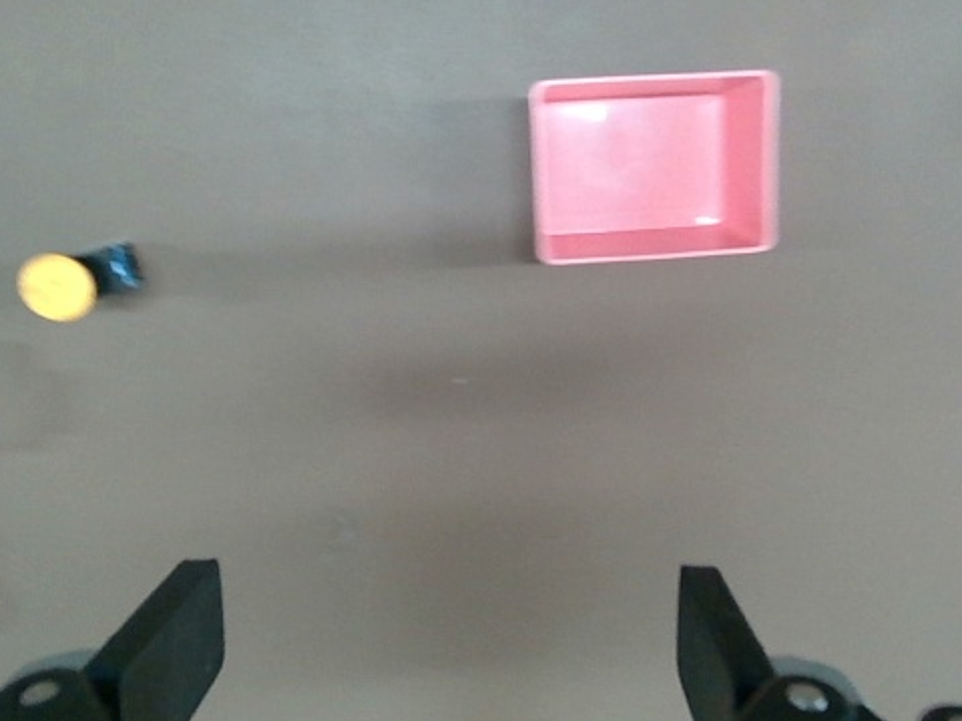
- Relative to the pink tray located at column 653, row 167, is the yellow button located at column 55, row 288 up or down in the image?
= down
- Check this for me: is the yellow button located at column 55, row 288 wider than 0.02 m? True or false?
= true
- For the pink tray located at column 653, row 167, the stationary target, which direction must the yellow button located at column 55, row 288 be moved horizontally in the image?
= right
